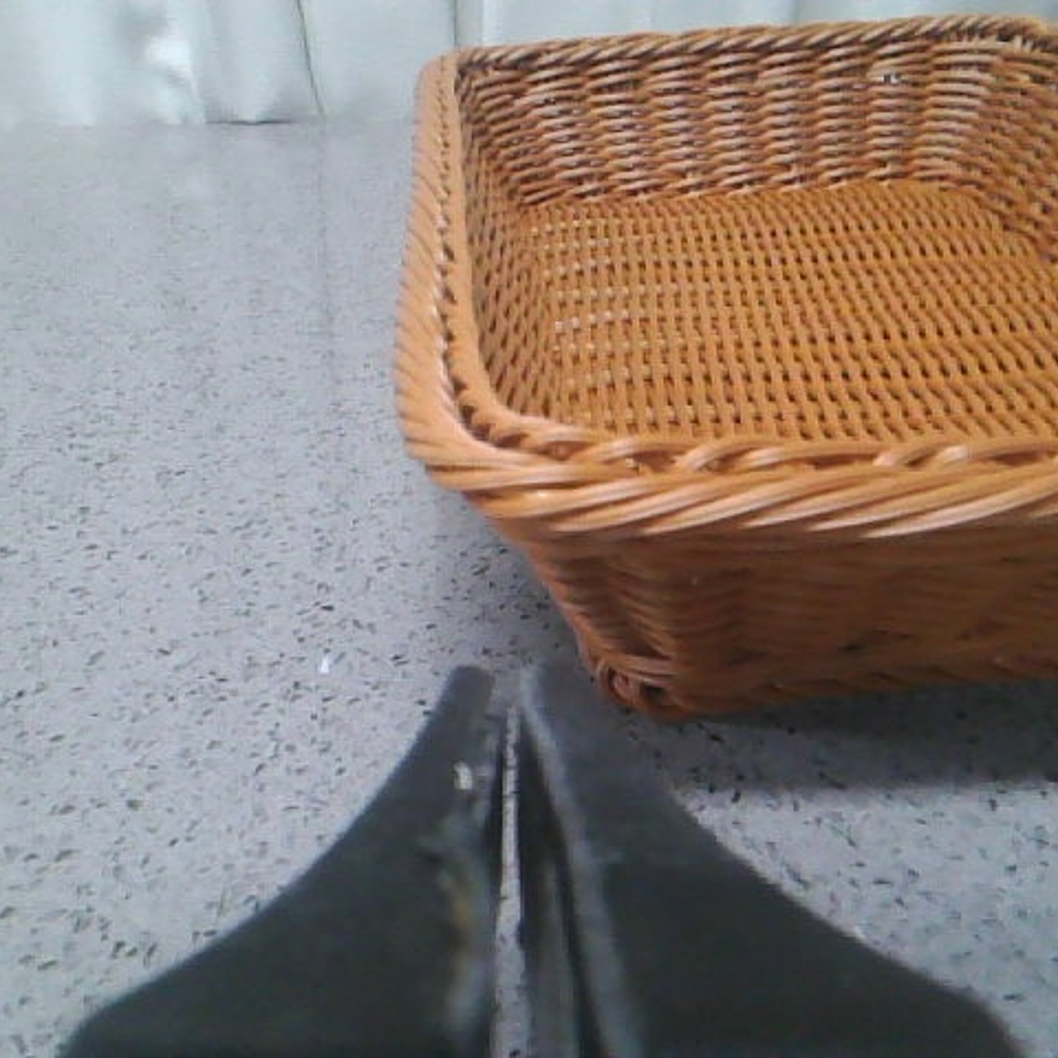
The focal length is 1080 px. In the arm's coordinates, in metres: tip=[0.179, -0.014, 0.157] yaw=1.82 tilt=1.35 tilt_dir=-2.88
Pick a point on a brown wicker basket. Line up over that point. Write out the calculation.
Brown wicker basket: at (834, 474)
Where the gripper would land: below the image
Gap right in the image ≈ 0.044 m
Gap up in the image ≈ 0.042 m
Image right, in the arm's axes = (cos(yaw), sin(yaw)) = (cos(1.82), sin(1.82)) = (-0.247, 0.969)
Image up, in the arm's axes = (-sin(yaw), cos(yaw)) = (-0.969, -0.247)
Move = gap right × image right + gap up × image up = 0.044 × (-0.247, 0.969) + 0.042 × (-0.969, -0.247) = (-0.052, 0.032) m
Goal = tip + move = (0.179, -0.014) + (-0.052, 0.032) = (0.127, 0.018) m
Length of the move = √((-0.052)² + 0.032²) = 0.061 m
Lined up to begin with (within 0.02 m)? 0.061 ≥ 0.02, so no
